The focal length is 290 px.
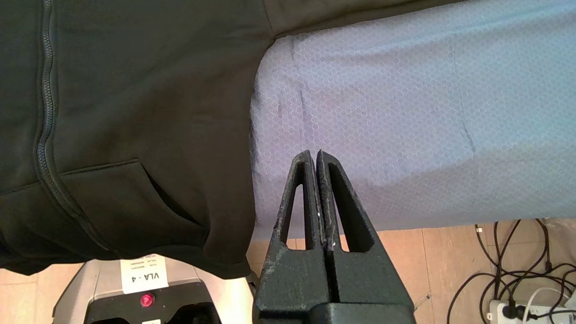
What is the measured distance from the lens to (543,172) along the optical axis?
0.303 meters

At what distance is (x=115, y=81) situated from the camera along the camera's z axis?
32.2cm

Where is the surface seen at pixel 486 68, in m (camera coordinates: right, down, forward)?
(0.217, -0.105, 0.314)

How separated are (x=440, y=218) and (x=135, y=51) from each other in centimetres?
40.3

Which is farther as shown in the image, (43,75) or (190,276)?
(190,276)

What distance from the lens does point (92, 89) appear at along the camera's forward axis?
32.2 centimetres

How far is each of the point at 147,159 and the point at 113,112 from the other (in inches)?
2.43

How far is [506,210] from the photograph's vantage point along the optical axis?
12.88 inches

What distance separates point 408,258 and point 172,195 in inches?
34.25

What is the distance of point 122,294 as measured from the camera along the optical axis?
23.75 inches

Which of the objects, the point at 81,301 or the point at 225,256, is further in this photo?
the point at 81,301

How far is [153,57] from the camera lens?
32.2 centimetres

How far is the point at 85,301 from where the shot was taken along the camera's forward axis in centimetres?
60.4

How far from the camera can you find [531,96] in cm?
29.9

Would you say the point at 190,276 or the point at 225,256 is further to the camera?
the point at 190,276

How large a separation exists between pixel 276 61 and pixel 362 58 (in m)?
0.099

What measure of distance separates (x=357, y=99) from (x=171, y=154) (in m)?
0.217

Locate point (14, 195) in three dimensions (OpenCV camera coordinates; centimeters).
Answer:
(-31.5, 3.6, 32.2)

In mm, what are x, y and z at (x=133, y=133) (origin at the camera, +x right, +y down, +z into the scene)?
(-173, -33, 315)

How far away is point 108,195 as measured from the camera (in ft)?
1.093

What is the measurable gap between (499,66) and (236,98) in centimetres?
29.0
